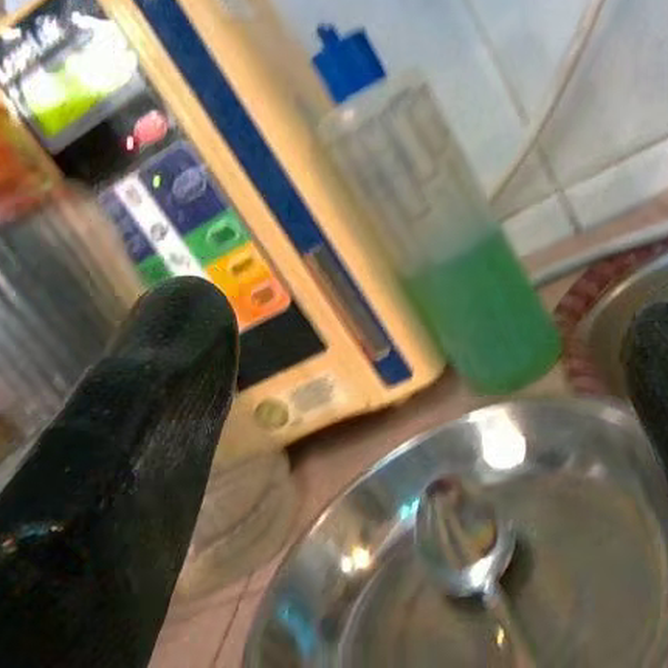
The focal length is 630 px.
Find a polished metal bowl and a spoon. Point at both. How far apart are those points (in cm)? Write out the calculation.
Polished metal bowl: pixel (599, 583), depth ≈ 20.2 cm
Spoon: pixel (465, 543), depth ≈ 23.8 cm
Difference across the image ≈ 3.9 cm
Depth difference = 23.8 - 20.2 = 3.6 cm
Straight-line distance = √(difference across the image² + depth difference²) = √(3.9² + 3.6²) = 5.3 cm
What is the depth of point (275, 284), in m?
0.333
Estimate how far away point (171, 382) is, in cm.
7.6
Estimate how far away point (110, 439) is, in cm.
6.5
